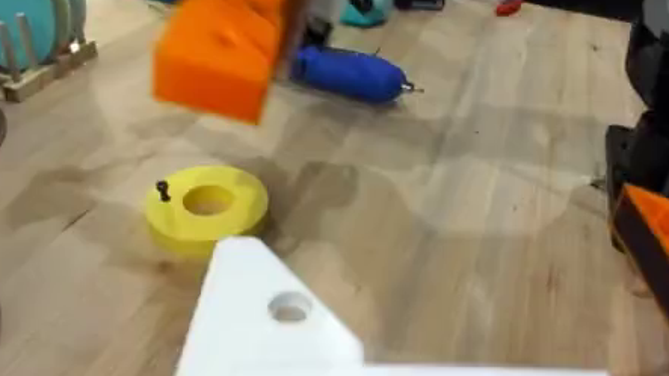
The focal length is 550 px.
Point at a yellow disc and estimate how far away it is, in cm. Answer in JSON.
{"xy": [207, 206], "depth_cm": 42.6}
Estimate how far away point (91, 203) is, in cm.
41.8
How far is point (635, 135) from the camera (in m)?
0.471
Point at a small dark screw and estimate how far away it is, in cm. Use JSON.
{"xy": [163, 192], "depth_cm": 40.0}
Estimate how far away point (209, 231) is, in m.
0.383
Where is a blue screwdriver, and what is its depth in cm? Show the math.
Position in the image: (349, 71)
Edges: (347, 96), (359, 52)
Span in pixels = √((359 - 347)² + (96 - 52)²) = 46 px
Real span ≈ 4.7 cm
Distance from the camera = focal length · real span / span in pixels = 550 · 4.7 / 46 = 56.2 cm
